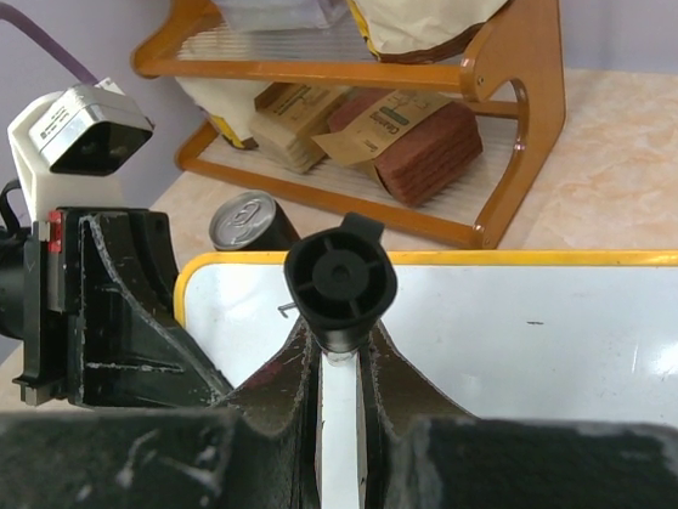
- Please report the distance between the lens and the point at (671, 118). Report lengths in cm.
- 43.5cm
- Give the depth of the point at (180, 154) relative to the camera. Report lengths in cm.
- 70.3cm
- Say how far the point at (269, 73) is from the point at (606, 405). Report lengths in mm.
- 404mm
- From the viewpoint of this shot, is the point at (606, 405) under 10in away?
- yes
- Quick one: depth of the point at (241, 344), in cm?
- 23.6cm
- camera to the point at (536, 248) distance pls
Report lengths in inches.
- 16.1in
